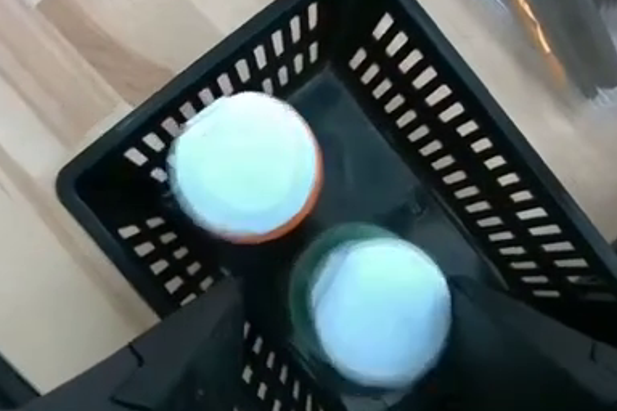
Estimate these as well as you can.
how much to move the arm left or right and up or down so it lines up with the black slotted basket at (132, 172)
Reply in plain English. About 6.2cm left and 1.3cm up.
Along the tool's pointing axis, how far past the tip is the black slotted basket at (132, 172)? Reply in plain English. It's 5.5cm.
